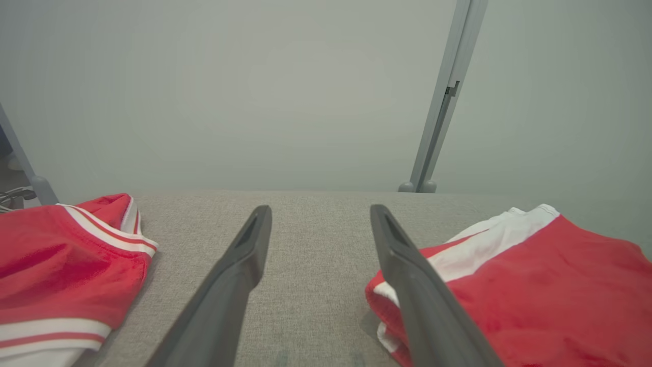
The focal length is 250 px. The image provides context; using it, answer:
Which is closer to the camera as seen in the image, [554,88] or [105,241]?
[105,241]

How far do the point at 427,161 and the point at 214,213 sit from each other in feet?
1.891

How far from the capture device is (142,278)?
0.627ft

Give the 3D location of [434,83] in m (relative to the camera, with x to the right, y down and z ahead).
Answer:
(0.246, -0.256, 0.570)

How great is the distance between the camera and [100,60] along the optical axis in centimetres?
48.1

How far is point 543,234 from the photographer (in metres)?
0.262

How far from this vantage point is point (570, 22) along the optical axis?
0.520 metres

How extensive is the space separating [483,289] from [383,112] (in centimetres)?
50.6

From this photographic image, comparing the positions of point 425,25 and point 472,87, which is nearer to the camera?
point 425,25

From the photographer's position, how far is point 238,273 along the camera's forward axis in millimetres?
73

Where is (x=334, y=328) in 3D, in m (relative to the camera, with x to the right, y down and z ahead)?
(0.005, 0.096, 0.179)

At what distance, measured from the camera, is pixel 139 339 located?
0.533 ft

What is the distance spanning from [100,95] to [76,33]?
0.386ft

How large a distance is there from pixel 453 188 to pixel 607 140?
0.458m

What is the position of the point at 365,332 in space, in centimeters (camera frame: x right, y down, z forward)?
(2.7, 9.8, 17.6)

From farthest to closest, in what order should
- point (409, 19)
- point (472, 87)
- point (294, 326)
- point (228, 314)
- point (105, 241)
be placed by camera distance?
point (472, 87) > point (409, 19) > point (105, 241) > point (294, 326) > point (228, 314)

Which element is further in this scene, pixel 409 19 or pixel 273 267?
pixel 409 19

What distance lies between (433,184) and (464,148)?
12.6 centimetres

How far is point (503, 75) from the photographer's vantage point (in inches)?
22.65

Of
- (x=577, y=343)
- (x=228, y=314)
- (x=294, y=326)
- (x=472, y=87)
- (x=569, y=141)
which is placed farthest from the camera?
(x=569, y=141)

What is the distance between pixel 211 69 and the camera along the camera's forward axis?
51.4 cm

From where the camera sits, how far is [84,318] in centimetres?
14.3

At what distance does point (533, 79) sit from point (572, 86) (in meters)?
0.117
